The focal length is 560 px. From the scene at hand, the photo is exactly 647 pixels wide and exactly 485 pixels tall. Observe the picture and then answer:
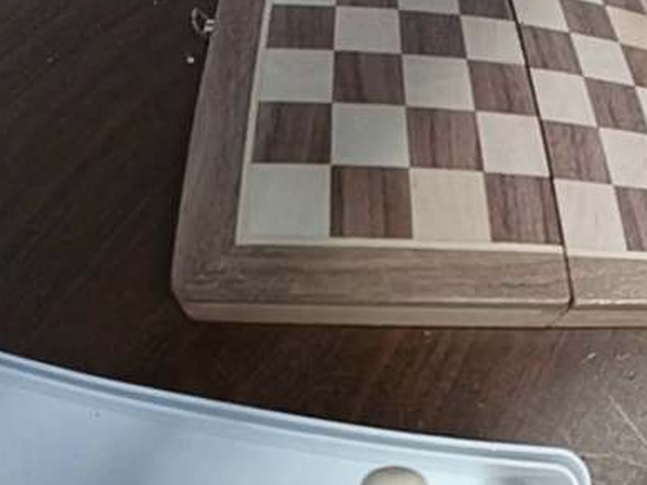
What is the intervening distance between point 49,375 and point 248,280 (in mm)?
74

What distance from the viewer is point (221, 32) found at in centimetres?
24.2

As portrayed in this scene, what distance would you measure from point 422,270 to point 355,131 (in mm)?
63

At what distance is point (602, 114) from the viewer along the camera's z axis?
0.757 ft

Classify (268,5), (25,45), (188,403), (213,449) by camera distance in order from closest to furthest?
(188,403) → (213,449) → (268,5) → (25,45)

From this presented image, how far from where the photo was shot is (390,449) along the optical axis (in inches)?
6.10

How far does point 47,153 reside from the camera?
9.51 inches

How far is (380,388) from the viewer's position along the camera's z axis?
7.89 inches

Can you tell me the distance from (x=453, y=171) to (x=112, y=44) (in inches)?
7.40

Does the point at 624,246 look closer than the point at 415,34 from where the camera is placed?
Yes

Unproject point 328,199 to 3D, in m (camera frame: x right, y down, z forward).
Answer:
(0.002, -0.015, 0.205)

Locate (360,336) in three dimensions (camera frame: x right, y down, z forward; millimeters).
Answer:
(14, 35, 209)

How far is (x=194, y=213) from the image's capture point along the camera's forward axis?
0.202 meters

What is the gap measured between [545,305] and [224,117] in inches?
5.63

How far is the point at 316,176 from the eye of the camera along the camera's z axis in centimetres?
21.0

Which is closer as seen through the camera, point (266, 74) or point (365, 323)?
point (365, 323)

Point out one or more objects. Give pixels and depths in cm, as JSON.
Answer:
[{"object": "board", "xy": [368, 283], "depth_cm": 19.1}, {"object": "brown worktop", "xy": [35, 127], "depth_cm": 24.8}]

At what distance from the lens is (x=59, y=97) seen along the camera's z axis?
0.256 metres
